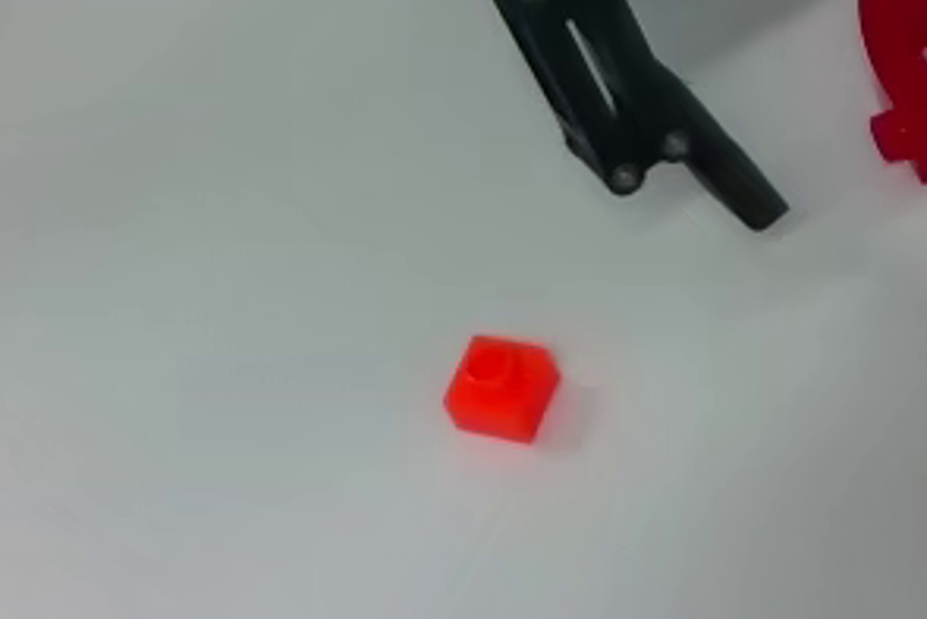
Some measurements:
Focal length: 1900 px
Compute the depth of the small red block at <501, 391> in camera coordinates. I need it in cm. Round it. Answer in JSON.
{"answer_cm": 34}

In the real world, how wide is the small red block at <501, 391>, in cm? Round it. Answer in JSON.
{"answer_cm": 2}

